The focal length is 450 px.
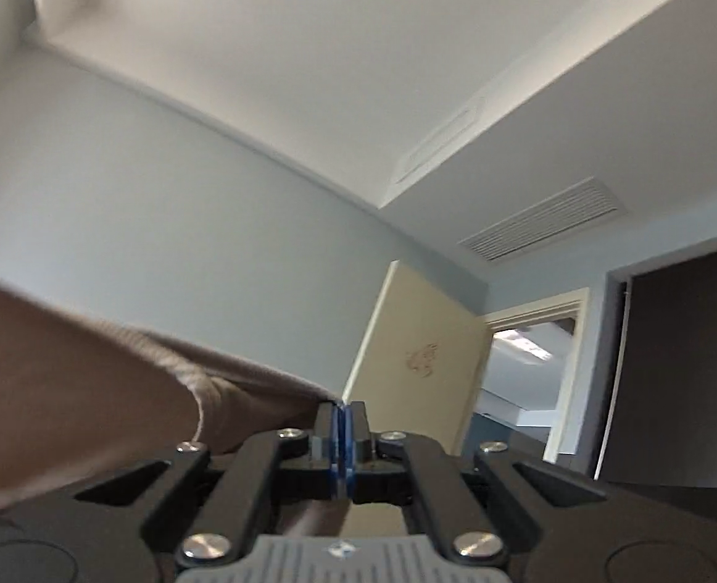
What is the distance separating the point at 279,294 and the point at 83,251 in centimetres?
101.5

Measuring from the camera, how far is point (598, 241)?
7.068 ft

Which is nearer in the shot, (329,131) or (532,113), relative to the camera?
(532,113)

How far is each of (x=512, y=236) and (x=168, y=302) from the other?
71.24 inches

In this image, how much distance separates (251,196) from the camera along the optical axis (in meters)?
2.368

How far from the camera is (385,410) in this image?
2.237 m

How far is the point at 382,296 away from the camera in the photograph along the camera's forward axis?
238.4 cm

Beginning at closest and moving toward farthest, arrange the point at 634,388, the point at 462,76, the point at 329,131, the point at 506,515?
the point at 506,515 < the point at 634,388 < the point at 462,76 < the point at 329,131

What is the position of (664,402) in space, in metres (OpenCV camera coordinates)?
(1.210, 0.425, 1.495)

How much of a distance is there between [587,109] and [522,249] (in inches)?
45.09

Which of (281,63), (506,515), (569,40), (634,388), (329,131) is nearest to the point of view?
(506,515)

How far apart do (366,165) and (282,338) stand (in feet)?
3.630

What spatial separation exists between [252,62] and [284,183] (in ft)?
2.341

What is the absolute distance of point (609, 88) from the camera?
4.301 feet

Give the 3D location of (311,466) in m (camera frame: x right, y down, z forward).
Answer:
(-0.010, 0.037, 0.092)

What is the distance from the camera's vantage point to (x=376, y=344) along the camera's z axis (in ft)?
7.546

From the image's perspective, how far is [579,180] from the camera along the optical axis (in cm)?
180.8

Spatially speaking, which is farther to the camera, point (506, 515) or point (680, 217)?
point (680, 217)

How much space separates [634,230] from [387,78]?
4.674 ft

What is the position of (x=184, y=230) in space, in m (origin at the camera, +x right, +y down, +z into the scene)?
(-0.864, -0.306, 2.179)

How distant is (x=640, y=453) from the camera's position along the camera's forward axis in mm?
1479

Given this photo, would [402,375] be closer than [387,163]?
Yes

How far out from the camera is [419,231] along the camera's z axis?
2694mm
